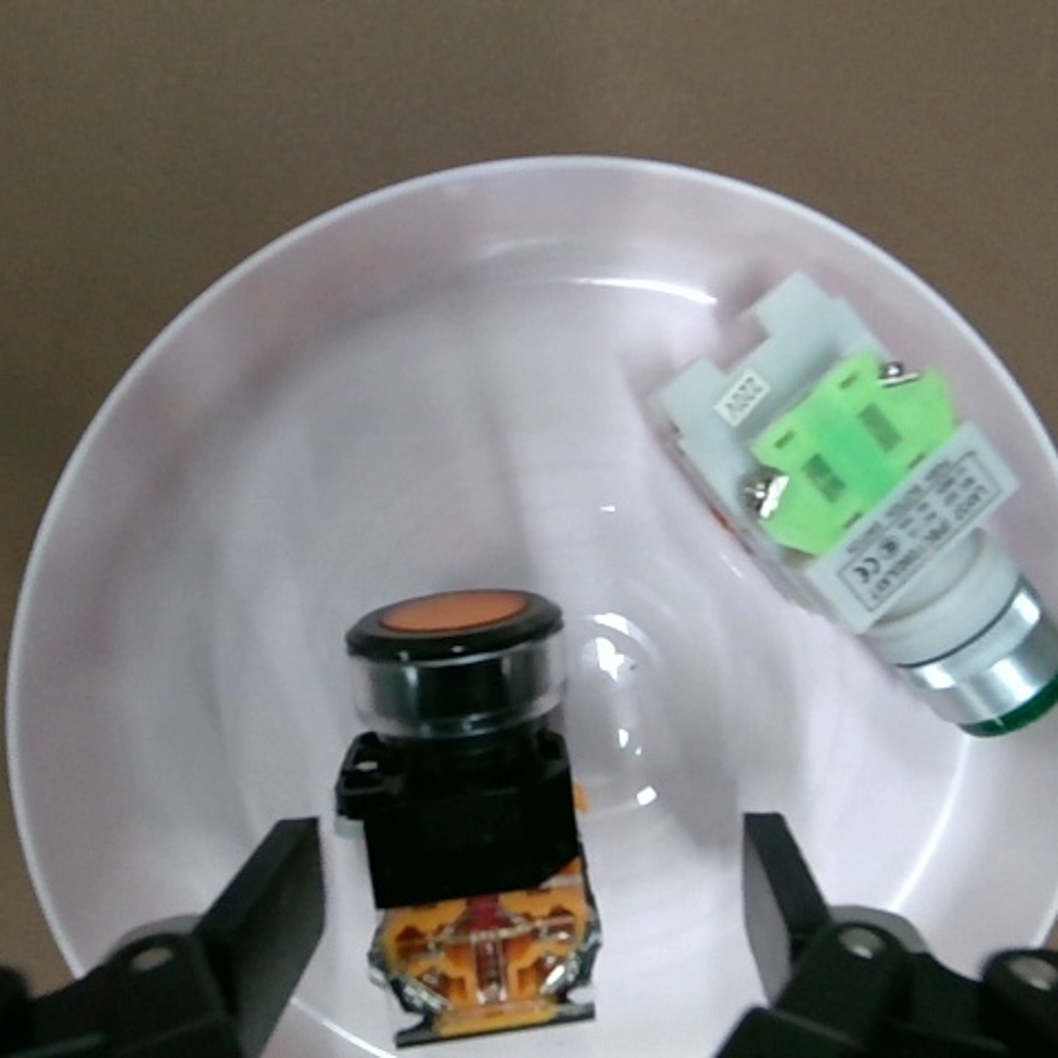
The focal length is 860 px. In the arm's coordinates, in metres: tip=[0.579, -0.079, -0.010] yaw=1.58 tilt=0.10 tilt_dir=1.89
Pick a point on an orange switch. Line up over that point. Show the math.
Orange switch: at (457, 794)
Going straight down, the gripper lands at: (530, 843)
Error right in the picture ≈ -0.013 m
Error up in the picture ≈ 0.023 m
Picture right, in the arm's axes = (cos(yaw), sin(yaw)) = (cos(1.58), sin(1.58)) = (-0.009, 1.000)
Picture up, in the arm's axes = (-sin(yaw), cos(yaw)) = (-1.000, -0.009)
Move = error right × picture right + error up × picture up = -0.013 × (-0.009, 1.000) + 0.023 × (-1.000, -0.009) = (-0.023, -0.013) m
New position = tip + move = (0.579, -0.079) + (-0.023, -0.013) = (0.556, -0.092) m
Distance to move = √((-0.023)² + (-0.013)²) = 0.026 m
Lined up before the move (within 0.02 m)? 0.026 ≥ 0.02, so no
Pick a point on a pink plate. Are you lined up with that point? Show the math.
Pink plate: at (298, 488)
Going straight down, the gripper lands at: (530, 843)
Error right in the picture ≈ -0.040 m
Error up in the picture ≈ 0.069 m
Picture right, in the arm's axes = (cos(yaw), sin(yaw)) = (cos(1.58), sin(1.58)) = (-0.009, 1.000)
Picture up, in the arm's axes = (-sin(yaw), cos(yaw)) = (-1.000, -0.009)
Move = error right × picture right + error up × picture up = -0.040 × (-0.009, 1.000) + 0.069 × (-1.000, -0.009) = (-0.069, -0.041) m
New position = tip + move = (0.579, -0.079) + (-0.069, -0.041) = (0.510, -0.120) m
Distance to move = √((-0.069)² + (-0.041)²) = 0.080 m
Lined up (within 0.02 m)? 0.080 ≥ 0.02, so no
